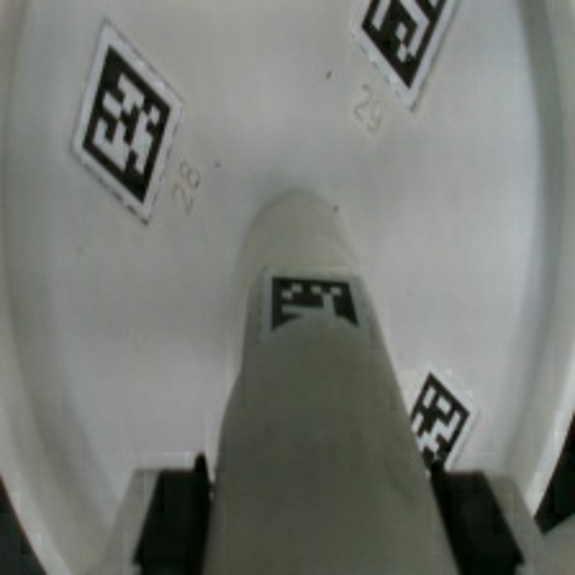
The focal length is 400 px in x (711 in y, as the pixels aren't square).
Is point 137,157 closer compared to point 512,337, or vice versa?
point 137,157

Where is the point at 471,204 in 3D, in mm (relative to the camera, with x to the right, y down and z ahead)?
(63, -16, 143)

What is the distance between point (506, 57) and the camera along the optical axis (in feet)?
0.436

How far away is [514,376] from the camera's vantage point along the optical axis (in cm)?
15.8

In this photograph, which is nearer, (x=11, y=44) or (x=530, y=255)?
(x=11, y=44)

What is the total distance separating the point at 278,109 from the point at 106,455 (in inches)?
3.70

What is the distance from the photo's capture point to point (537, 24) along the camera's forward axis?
0.128 meters

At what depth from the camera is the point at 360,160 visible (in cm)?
13.6

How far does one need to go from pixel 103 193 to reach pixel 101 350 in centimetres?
3.1

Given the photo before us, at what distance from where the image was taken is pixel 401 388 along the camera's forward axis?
0.156 meters

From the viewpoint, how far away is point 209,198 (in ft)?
0.437

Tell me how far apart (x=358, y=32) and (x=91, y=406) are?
4.56 inches

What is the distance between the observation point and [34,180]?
126 mm

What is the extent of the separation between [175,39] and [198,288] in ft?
0.150

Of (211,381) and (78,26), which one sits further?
(211,381)

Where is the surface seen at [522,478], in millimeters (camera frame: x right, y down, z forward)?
(89, 42, 157)

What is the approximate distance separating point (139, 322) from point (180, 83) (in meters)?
0.048

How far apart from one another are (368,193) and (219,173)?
1.98 inches

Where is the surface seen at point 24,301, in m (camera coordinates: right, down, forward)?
(-0.088, 0.003, 0.133)

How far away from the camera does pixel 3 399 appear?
0.134m

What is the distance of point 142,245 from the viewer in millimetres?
134
